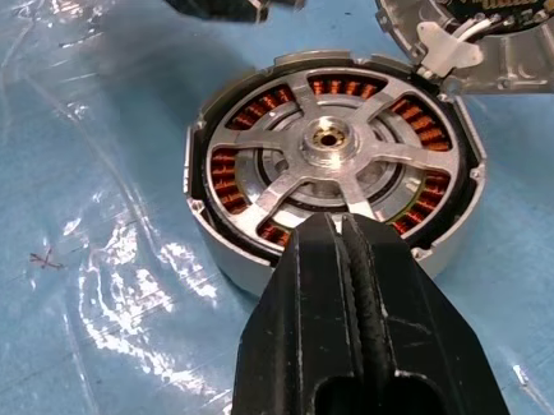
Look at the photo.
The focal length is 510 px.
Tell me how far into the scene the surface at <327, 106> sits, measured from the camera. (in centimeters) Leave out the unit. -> 16.9
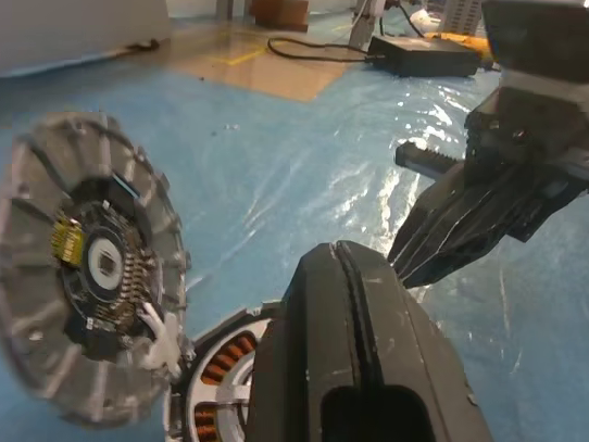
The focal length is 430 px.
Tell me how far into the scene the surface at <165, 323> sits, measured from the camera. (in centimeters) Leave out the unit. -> 14.9
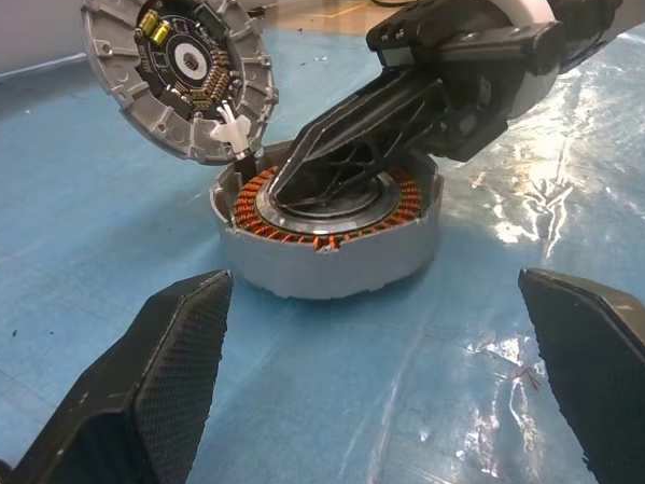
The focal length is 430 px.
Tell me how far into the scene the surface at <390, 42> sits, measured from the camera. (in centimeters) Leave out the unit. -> 16.1
